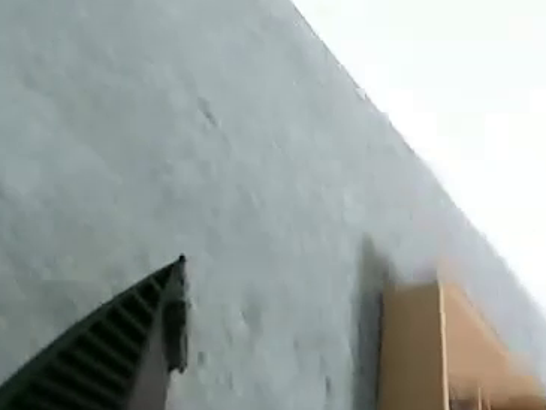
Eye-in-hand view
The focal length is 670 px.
How far is the surface at (35, 231) from where the picture was taken? In centimetres, please. Roughly is fine. Tell me briefly.
Answer:
The surface at (35, 231) appears at a camera distance of 24 centimetres.
How far is the surface at (356, 2) from where the picture was taken? In centimetres, please. Roughly is fine. Tell me briefly.
Answer:
The surface at (356, 2) appears at a camera distance of 50 centimetres.
How far is the surface at (483, 160) from where the picture was taken? In centimetres, please. Roughly is fine. Tell me briefly.
Answer:
The surface at (483, 160) appears at a camera distance of 60 centimetres.
How far is the surface at (413, 291) from where the picture was taken? In centimetres, please. Roughly is fine. Tell me briefly.
Answer:
The surface at (413, 291) appears at a camera distance of 43 centimetres.
How far is the surface at (275, 183) from where the picture was taken? In centimetres, please. Roughly is fine. Tell me briefly.
Answer:
The surface at (275, 183) appears at a camera distance of 39 centimetres.
How far is the surface at (12, 343) from where the picture was taken? In centimetres, please. Roughly is fine. Tell me briefly.
Answer:
The surface at (12, 343) appears at a camera distance of 21 centimetres.
How far away from the viewer does the surface at (428, 331) sit? In centimetres, please. Roughly is fine. Tell me briefly.
Answer:
The surface at (428, 331) sits 40 centimetres from the camera.
